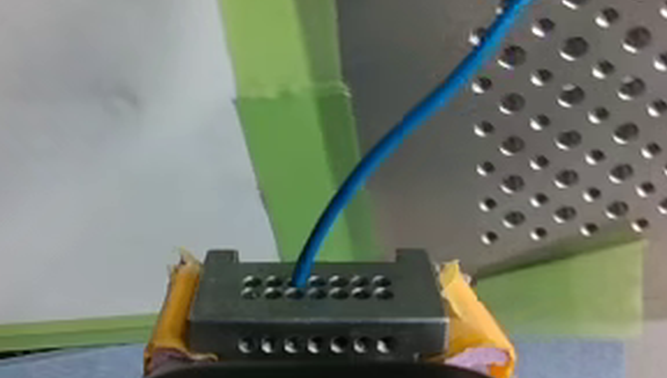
the spot at pixel (383, 59) depth: 0.250 meters
more distant: the spot at pixel (487, 358) or the spot at pixel (570, 10): the spot at pixel (570, 10)
sensor-to-spot at pixel (225, 70) distance: 0.257 meters
the spot at pixel (587, 121) depth from viewpoint: 0.264 meters
